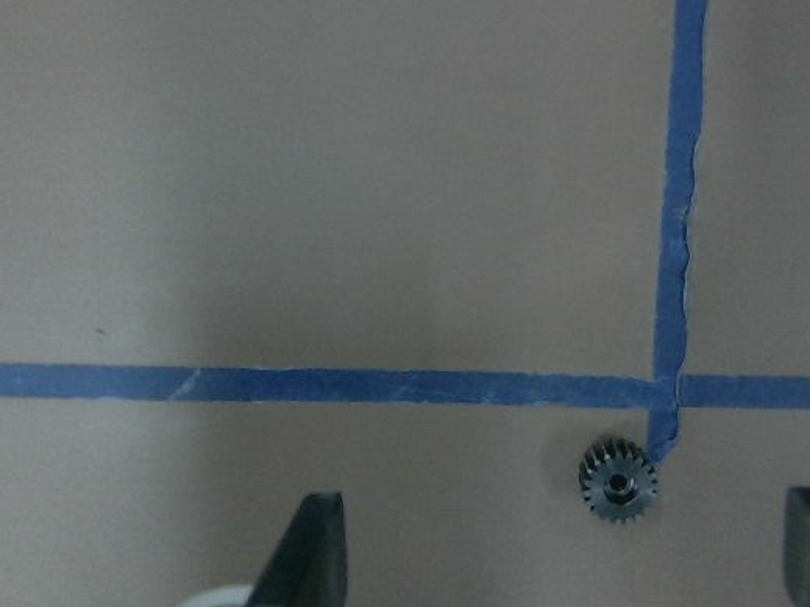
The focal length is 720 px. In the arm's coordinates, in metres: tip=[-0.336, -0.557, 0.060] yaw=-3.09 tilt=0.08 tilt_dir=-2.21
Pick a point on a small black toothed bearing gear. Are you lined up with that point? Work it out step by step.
Small black toothed bearing gear: at (618, 484)
Going straight down, the gripper lands at: (538, 430)
Offset right in the picture ≈ 0.023 m
Offset up in the picture ≈ -0.015 m
Picture right, in the arm's axes = (cos(yaw), sin(yaw)) = (cos(-3.09), sin(-3.09)) = (-0.999, -0.052)
Picture up, in the arm's axes = (-sin(yaw), cos(yaw)) = (0.052, -0.999)
Move = offset right × picture right + offset up × picture up = 0.023 × (-0.999, -0.052) + (-0.015) × (0.052, -0.999) = (-0.024, 0.014) m
New position = tip + move = (-0.336, -0.557) + (-0.024, 0.014) = (-0.360, -0.543) m
Length of the move = √((-0.024)² + 0.014²) = 0.028 m
Lined up (within 0.02 m)? 0.028 ≥ 0.02, so no
